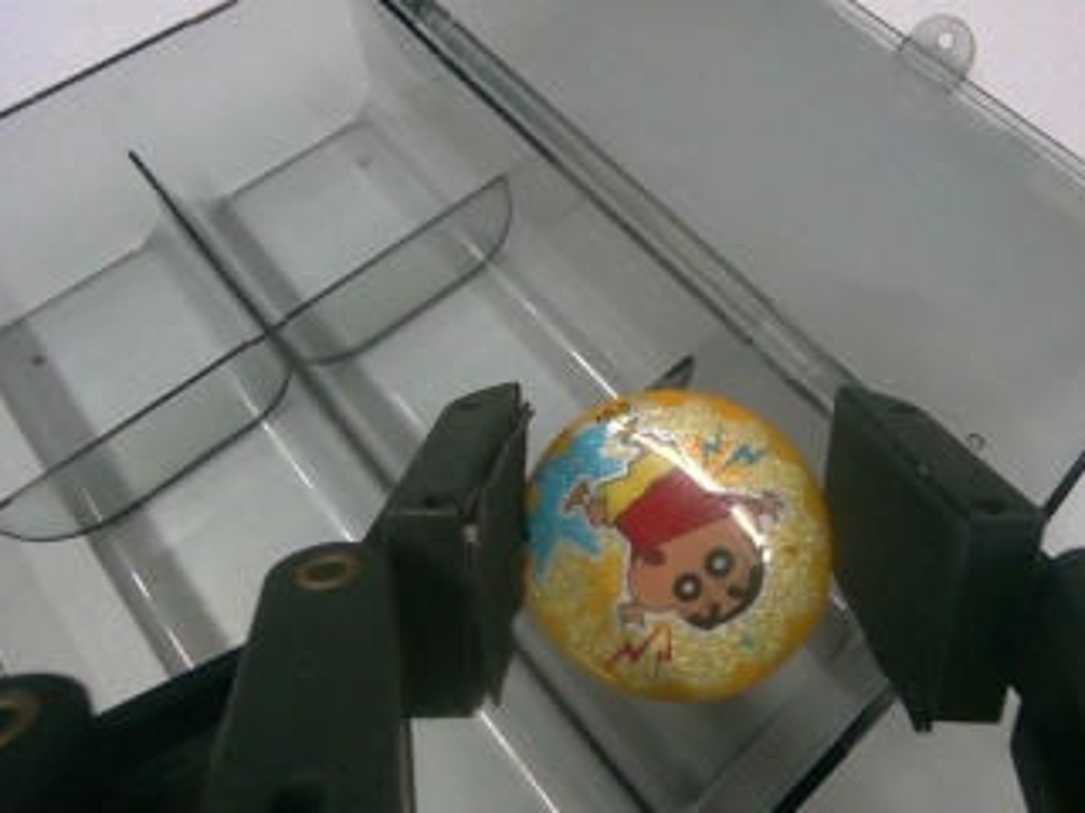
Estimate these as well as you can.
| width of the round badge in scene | 36 millimeters |
